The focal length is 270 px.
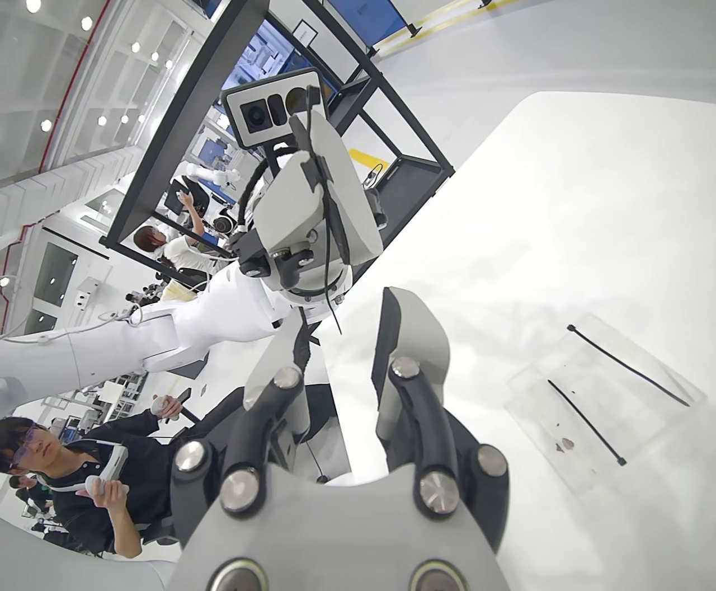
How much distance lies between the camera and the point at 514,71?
1373mm

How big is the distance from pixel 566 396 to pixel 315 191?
11.08 inches

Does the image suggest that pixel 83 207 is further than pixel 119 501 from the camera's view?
Yes

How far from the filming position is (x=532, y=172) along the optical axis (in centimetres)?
36.1

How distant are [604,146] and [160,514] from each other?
1.400 metres

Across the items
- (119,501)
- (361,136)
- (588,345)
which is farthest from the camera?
(361,136)

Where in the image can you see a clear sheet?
[626, 408]

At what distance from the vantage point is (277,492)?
0.190 feet

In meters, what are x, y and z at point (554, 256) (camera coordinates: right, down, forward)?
(0.230, -0.039, 0.295)

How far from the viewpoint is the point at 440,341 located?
90 mm

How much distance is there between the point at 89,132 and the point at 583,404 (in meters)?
5.535

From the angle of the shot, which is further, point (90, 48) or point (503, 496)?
point (90, 48)

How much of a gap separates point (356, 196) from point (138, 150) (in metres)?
5.807

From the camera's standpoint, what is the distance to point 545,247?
12.03 inches

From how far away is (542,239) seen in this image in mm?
313

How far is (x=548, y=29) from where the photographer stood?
132.4 cm

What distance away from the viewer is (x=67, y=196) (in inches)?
132.99

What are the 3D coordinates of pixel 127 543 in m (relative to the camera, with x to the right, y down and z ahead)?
(-0.659, 0.746, 0.722)
